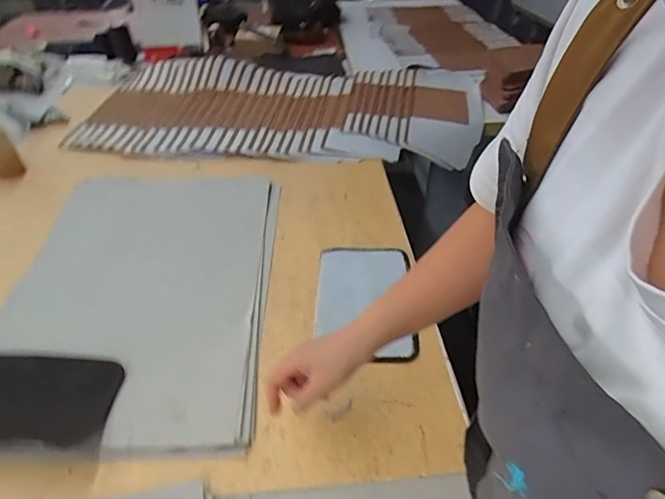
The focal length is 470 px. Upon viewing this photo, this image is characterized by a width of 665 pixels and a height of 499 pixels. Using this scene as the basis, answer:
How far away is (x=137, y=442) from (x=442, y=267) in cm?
38.2

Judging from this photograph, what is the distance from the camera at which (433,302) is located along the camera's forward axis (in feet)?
1.527

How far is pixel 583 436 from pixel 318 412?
41.9cm

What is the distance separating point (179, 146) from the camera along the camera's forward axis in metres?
0.991

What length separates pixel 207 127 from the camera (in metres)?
1.054

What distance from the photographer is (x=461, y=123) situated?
107.4 cm

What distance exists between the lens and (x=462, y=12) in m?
1.605

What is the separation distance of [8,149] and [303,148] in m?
0.551

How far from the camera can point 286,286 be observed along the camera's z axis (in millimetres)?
695

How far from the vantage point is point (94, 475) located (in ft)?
1.641

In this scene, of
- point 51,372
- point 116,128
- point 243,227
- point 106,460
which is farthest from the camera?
point 116,128

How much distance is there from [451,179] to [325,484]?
3.375ft

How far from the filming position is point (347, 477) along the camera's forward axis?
487mm

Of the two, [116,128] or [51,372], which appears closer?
[51,372]

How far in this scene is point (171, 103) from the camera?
114.7 cm

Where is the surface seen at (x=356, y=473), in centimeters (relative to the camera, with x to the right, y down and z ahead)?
(2.5, 23.4, 49.0)

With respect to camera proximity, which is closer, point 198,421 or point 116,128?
point 198,421

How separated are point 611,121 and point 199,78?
3.708 feet

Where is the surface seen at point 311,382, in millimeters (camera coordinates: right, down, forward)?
(-21, 135, 478)

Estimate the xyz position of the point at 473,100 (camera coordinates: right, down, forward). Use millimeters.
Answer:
(357, -376, 1188)

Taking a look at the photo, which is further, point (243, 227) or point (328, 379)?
point (243, 227)

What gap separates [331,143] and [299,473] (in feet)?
2.260

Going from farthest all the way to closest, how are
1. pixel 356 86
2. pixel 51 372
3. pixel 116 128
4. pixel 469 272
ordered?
pixel 356 86, pixel 116 128, pixel 51 372, pixel 469 272
